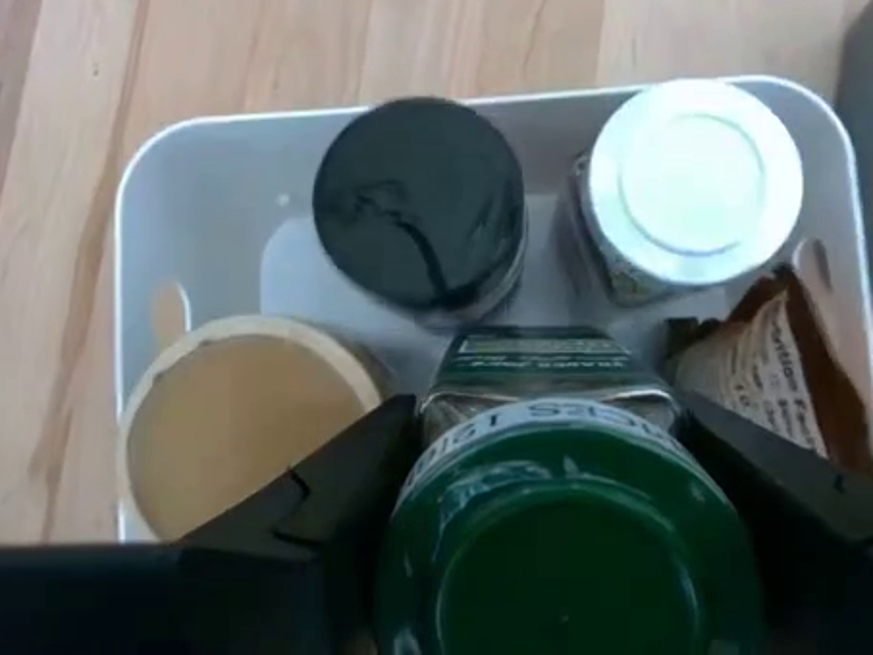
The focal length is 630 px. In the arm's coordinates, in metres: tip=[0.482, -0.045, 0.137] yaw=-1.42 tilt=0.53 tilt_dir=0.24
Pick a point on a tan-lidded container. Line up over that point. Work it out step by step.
Tan-lidded container: at (236, 424)
Spot straight below the gripper: (538, 418)
Error right in the picture: about -0.061 m
Error up in the picture: about -0.002 m
Picture right, in the arm's axes = (cos(yaw), sin(yaw)) = (cos(-1.42), sin(-1.42)) = (0.150, -0.989)
Picture up, in the arm's axes = (-sin(yaw), cos(yaw)) = (0.989, 0.150)
Move = error right * picture right + error up * picture up = -0.061 * (0.150, -0.989) + (-0.002) * (0.989, 0.150) = (-0.011, 0.060) m
Target = tip + move = (0.482, -0.045) + (-0.011, 0.060) = (0.471, 0.015) m
Distance to move = sqrt((-0.011)^2 + 0.060^2) = 0.061 m
Already lined up (within 0.02 m)? 0.061 >= 0.02, so no
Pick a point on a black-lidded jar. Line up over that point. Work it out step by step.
Black-lidded jar: at (419, 205)
Spot straight below the gripper: (538, 418)
Error right in the picture: about -0.023 m
Error up in the picture: about 0.043 m
Picture right, in the arm's axes = (cos(yaw), sin(yaw)) = (cos(-1.42), sin(-1.42)) = (0.150, -0.989)
Picture up, in the arm's axes = (-sin(yaw), cos(yaw)) = (0.989, 0.150)
Move = error right * picture right + error up * picture up = -0.023 * (0.150, -0.989) + 0.043 * (0.989, 0.150) = (0.039, 0.029) m
Target = tip + move = (0.482, -0.045) + (0.039, 0.029) = (0.521, -0.016) m
Distance to move = sqrt(0.039^2 + 0.029^2) = 0.049 m
Already lined up (within 0.02 m)? 0.049 >= 0.02, so no
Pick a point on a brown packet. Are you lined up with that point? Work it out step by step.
Brown packet: at (781, 378)
Spot straight below the gripper: (538, 418)
Error right in the picture: about 0.056 m
Error up in the picture: about 0.009 m
Picture right, in the arm's axes = (cos(yaw), sin(yaw)) = (cos(-1.42), sin(-1.42)) = (0.150, -0.989)
Picture up, in the arm's axes = (-sin(yaw), cos(yaw)) = (0.989, 0.150)
Move = error right * picture right + error up * picture up = 0.056 * (0.150, -0.989) + 0.009 * (0.989, 0.150) = (0.017, -0.054) m
Target = tip + move = (0.482, -0.045) + (0.017, -0.054) = (0.499, -0.099) m
Distance to move = sqrt(0.017^2 + (-0.054)^2) = 0.057 m
Lined up (within 0.02 m)? 0.057 >= 0.02, so no
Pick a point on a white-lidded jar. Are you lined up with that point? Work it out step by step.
White-lidded jar: at (690, 180)
Spot straight below the gripper: (538, 418)
Error right in the picture: about 0.033 m
Error up in the picture: about 0.049 m
Picture right, in the arm's axes = (cos(yaw), sin(yaw)) = (cos(-1.42), sin(-1.42)) = (0.150, -0.989)
Picture up, in the arm's axes = (-sin(yaw), cos(yaw)) = (0.989, 0.150)
Move = error right * picture right + error up * picture up = 0.033 * (0.150, -0.989) + 0.049 * (0.989, 0.150) = (0.053, -0.025) m
Target = tip + move = (0.482, -0.045) + (0.053, -0.025) = (0.535, -0.070) m
Distance to move = sqrt(0.053^2 + (-0.025)^2) = 0.059 m
Lined up (within 0.02 m)? 0.059 >= 0.02, so no
